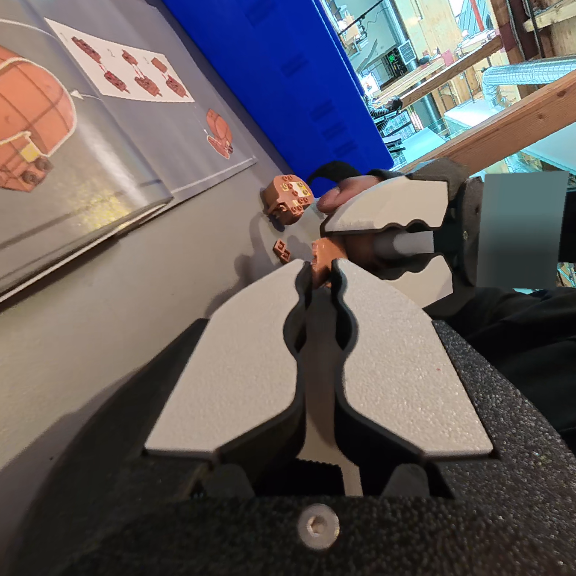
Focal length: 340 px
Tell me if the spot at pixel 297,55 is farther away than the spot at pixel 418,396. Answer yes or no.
yes
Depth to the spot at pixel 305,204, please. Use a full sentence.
The spot at pixel 305,204 sits 29.7 centimeters from the camera.
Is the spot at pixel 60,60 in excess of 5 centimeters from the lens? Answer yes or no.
yes
